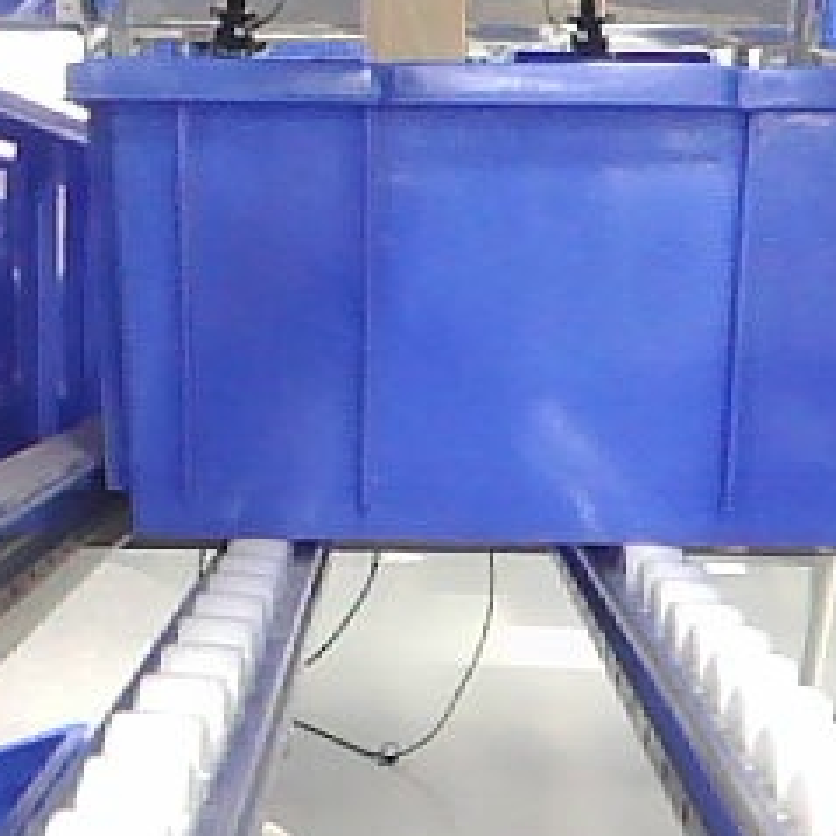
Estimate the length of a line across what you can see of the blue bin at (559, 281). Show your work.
True size ~ 17.3 cm
Edge pixels: (557, 541), (561, 65)
Size in the image = sqrt((561 - 557)**2 + (541 - 65)**2) = 476 px
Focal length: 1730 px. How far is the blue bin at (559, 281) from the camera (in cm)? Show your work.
Distance = focal length * true size / size in the image = 1730 * 17.3 / 476 = 62.9 cm
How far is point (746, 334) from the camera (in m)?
0.630
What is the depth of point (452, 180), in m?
0.619
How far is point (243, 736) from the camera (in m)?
0.432
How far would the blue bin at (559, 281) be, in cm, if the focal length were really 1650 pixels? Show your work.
Distance = focal length * true size / size in the image = 1650 * 17.3 / 476 = 60.0 cm
